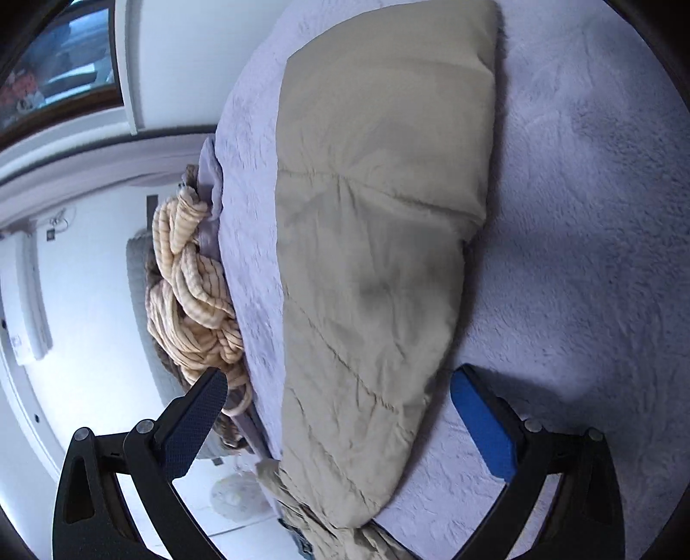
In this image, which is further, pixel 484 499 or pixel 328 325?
pixel 328 325

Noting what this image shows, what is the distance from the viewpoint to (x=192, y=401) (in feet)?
0.250

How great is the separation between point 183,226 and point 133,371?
5.455ft

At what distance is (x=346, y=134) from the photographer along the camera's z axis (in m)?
0.113

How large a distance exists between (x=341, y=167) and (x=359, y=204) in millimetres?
24

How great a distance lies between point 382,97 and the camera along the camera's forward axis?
90 millimetres

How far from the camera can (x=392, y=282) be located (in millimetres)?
110

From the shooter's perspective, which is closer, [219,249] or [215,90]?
[219,249]

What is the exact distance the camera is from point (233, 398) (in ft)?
1.996

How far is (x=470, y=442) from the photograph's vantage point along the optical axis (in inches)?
3.96

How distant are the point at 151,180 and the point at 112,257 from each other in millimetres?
601

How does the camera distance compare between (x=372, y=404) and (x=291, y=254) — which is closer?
(x=372, y=404)

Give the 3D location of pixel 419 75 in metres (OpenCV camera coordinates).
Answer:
(0.032, -0.084, 0.071)

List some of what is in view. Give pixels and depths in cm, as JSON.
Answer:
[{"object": "sleeve", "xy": [379, 216], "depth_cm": 10.7}]

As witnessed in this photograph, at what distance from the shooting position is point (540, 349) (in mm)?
72

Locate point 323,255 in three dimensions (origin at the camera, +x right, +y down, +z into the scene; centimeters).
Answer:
(-0.8, -2.3, 15.4)

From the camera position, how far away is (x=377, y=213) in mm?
108

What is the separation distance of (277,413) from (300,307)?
301 mm
